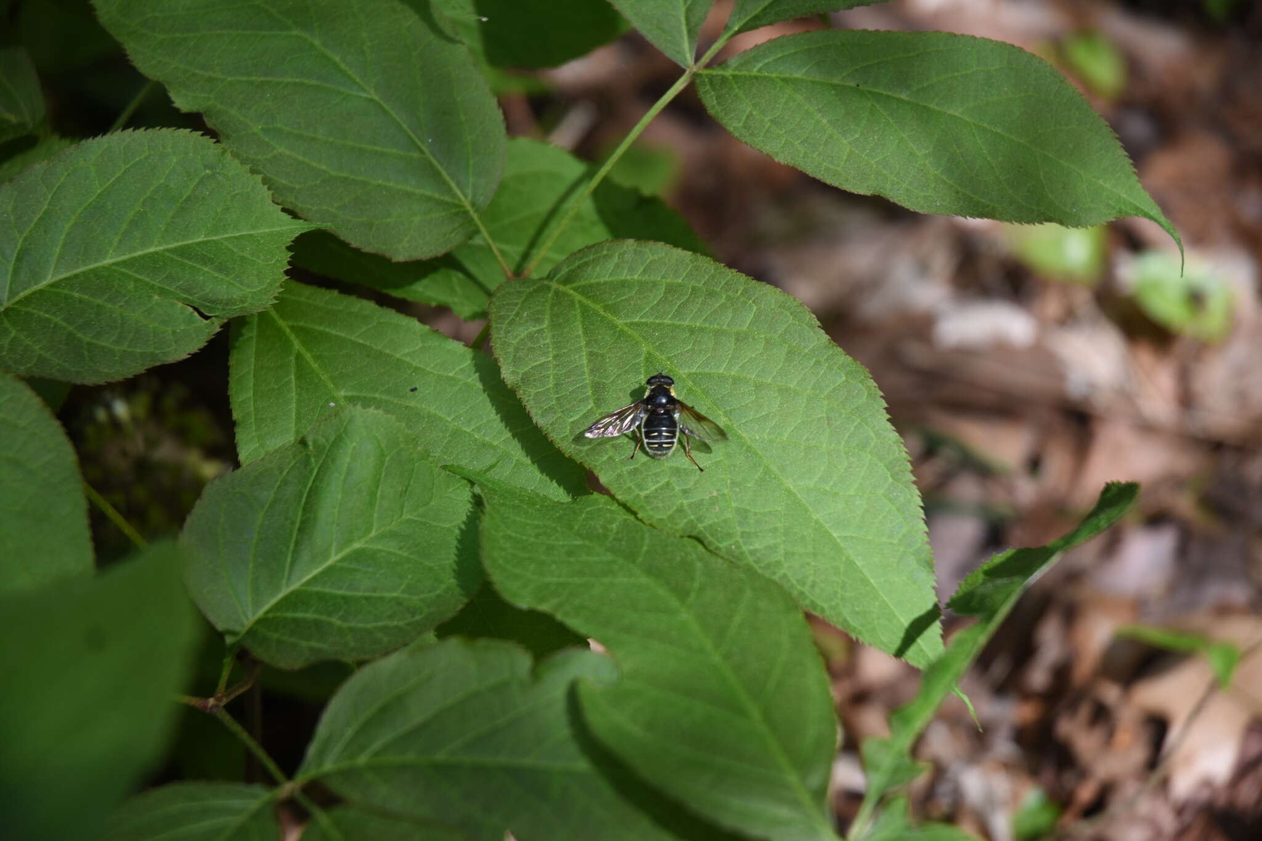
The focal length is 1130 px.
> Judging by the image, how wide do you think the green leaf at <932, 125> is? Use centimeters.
The green leaf at <932, 125> has a width of 2.6 cm.
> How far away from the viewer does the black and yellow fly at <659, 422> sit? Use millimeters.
Seen from the camera, the black and yellow fly at <659, 422> lies at a depth of 159 mm.
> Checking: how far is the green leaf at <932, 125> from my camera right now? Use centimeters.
From the lens, the green leaf at <932, 125> is about 16.6 cm away.
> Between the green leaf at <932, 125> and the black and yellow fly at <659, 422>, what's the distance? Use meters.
The segment joining the green leaf at <932, 125> and the black and yellow fly at <659, 422> has a length of 0.060 m.
